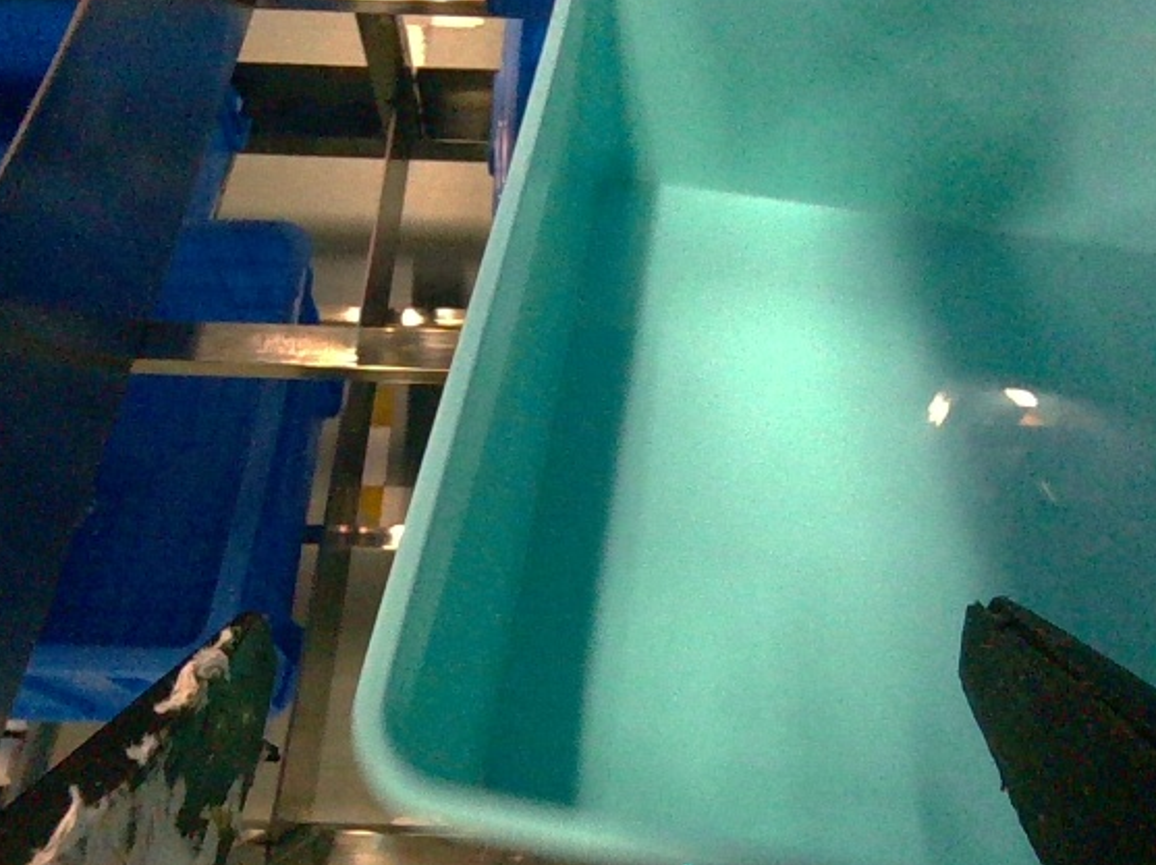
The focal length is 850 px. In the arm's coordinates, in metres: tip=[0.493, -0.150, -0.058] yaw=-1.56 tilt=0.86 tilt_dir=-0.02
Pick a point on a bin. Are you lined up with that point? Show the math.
Bin: at (806, 453)
Spot straight below the gripper: (582, 690)
Offset right in the image ≈ 0.071 m
Offset up in the image ≈ 0.068 m
Image right, in the arm's axes = (cos(yaw), sin(yaw)) = (cos(-1.56), sin(-1.56)) = (0.011, -1.000)
Image up, in the arm's axes = (-sin(yaw), cos(yaw)) = (1.000, 0.011)
Move = offset right × image right + offset up × image up = 0.071 × (0.011, -1.000) + 0.068 × (1.000, 0.011) = (0.069, -0.070) m
Goal = tip + move = (0.493, -0.150) + (0.069, -0.070) = (0.562, -0.220) m
Length of the move = √(0.069² + (-0.070)²) = 0.098 m
Lined up (within 0.02 m)? 0.098 ≥ 0.02, so no
